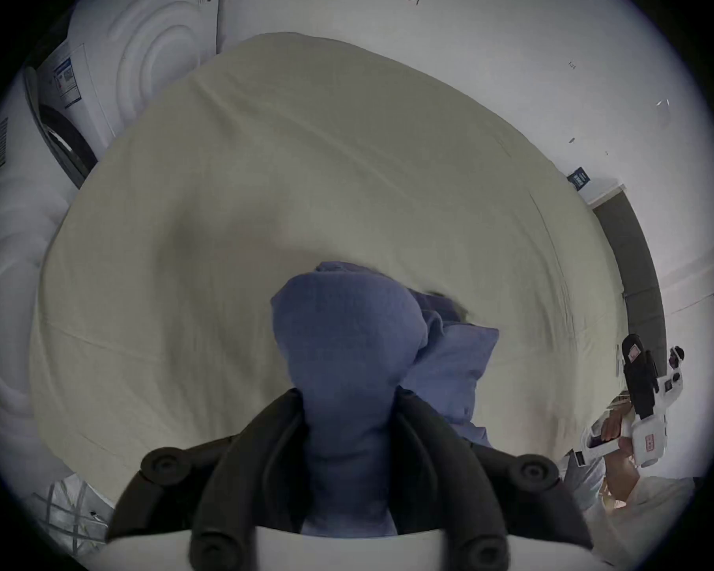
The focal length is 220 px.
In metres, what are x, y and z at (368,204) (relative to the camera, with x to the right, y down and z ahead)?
(0.012, -0.089, 0.236)

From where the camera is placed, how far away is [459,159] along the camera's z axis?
1.117 ft

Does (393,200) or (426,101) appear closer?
(393,200)

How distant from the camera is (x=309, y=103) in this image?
0.28 metres

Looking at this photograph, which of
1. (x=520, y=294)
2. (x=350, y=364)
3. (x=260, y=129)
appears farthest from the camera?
(x=520, y=294)

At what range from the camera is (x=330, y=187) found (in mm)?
229

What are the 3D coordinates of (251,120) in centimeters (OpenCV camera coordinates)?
(-14.6, -23.1, 23.3)

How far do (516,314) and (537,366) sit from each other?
0.10 metres

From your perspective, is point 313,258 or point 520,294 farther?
point 520,294

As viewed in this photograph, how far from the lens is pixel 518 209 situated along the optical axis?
35.7 cm

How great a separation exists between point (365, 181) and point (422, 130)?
216mm

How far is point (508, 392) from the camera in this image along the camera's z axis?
23.1 centimetres

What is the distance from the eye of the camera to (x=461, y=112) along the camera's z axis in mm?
477

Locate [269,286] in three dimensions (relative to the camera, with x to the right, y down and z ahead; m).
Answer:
(-0.073, 0.000, 0.178)

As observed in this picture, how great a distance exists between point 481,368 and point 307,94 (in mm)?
486

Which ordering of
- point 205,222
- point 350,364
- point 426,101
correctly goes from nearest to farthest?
point 350,364 < point 205,222 < point 426,101

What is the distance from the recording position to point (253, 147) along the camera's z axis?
21.8cm

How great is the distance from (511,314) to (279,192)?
0.32 metres

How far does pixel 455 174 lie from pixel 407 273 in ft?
0.73

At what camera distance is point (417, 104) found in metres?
0.39

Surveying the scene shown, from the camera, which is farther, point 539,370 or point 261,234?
point 539,370

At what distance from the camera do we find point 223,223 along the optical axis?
0.594ft

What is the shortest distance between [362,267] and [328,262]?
3.2cm
